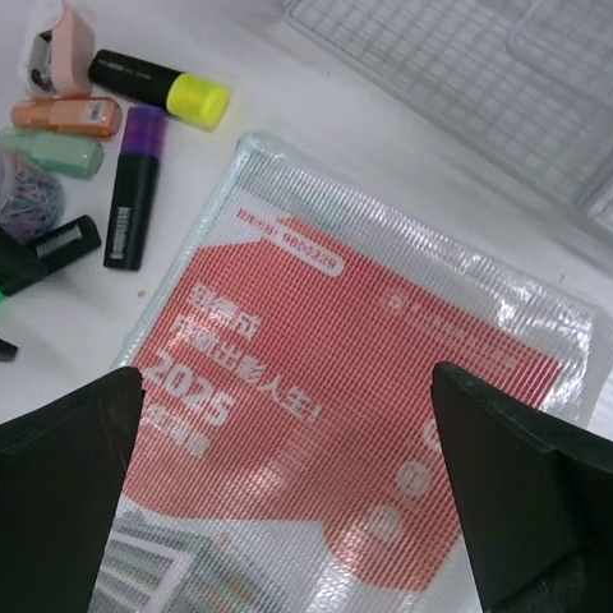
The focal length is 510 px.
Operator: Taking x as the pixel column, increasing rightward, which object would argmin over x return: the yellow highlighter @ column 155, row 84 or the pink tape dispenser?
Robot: the pink tape dispenser
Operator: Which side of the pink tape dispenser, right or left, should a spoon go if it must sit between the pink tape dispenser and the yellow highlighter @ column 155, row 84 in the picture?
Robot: right
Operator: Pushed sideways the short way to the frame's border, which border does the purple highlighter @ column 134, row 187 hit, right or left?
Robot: left
